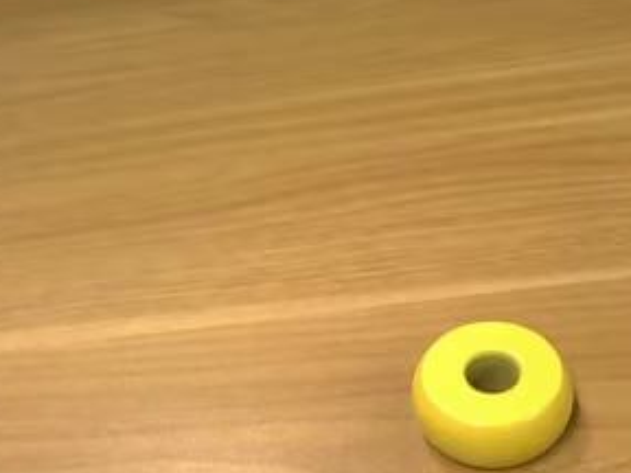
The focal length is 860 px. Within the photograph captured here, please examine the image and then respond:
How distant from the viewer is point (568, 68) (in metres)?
0.424

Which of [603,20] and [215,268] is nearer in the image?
[215,268]

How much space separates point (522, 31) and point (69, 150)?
0.240 metres

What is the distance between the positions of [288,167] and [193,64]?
121mm

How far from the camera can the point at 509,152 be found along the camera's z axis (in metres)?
0.375

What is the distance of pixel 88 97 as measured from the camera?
0.467m

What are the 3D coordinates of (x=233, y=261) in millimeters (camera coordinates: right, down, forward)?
(-31, 10, 342)

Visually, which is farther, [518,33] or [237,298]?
[518,33]

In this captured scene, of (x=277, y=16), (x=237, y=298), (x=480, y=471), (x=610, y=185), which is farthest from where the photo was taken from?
(x=277, y=16)

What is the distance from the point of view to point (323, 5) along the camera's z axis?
521 mm

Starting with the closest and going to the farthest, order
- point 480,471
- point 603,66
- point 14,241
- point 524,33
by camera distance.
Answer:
point 480,471 → point 14,241 → point 603,66 → point 524,33

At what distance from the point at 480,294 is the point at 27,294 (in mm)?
174

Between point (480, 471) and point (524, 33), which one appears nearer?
point (480, 471)

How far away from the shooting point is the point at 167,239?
35.8cm

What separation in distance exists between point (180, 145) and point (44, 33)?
0.568 ft

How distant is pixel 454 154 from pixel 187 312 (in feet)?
0.454

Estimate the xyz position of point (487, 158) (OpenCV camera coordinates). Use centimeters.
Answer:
(7.5, -3.4, 37.3)

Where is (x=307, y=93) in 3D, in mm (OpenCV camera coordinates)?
(-3, -71, 439)

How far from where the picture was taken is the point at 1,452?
0.281m

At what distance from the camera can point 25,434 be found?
0.938ft

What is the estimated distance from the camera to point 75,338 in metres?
0.320

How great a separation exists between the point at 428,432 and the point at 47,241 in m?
0.196

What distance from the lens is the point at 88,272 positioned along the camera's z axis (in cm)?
34.9
